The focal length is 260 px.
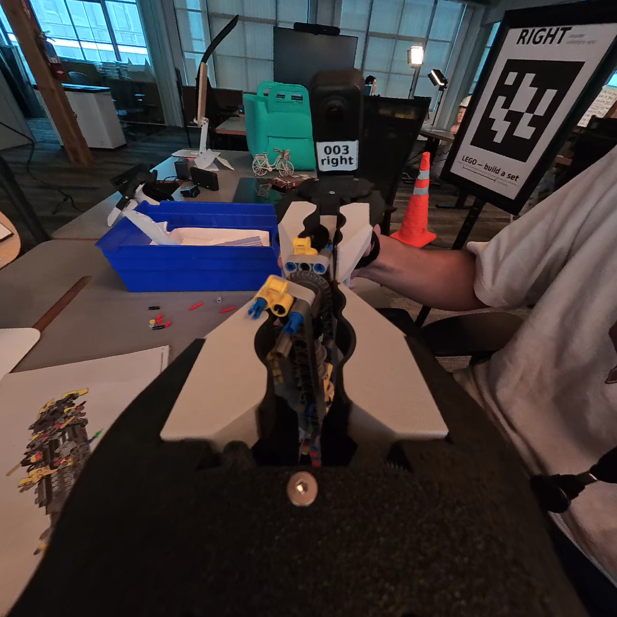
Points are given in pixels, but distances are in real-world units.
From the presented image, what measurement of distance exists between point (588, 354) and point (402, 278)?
21.7cm

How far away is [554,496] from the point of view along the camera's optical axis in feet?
0.913

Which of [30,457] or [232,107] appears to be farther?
[232,107]

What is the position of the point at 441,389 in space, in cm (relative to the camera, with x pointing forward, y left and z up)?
(7.5, -3.8, -2.3)

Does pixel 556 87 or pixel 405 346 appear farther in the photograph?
pixel 556 87

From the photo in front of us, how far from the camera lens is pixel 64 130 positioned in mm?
3202

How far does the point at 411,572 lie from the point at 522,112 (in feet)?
2.524

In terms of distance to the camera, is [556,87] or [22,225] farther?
[22,225]

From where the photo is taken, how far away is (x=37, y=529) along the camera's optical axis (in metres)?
0.225

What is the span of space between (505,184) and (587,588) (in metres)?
0.657

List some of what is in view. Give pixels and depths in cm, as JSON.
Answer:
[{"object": "black Technic assembly", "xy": [305, 367], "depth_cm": 12.9}, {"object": "blue bin", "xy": [187, 263], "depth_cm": 44.8}]

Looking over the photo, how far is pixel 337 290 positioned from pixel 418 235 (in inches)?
92.09

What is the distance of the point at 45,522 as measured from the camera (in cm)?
22.9

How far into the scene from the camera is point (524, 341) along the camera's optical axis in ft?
1.161

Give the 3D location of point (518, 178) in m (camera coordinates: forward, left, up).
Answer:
(0.549, -0.445, 0.275)

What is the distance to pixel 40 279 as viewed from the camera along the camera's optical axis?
1.617 ft

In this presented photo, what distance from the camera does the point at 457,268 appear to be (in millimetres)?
401

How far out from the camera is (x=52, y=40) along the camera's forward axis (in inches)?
177.56
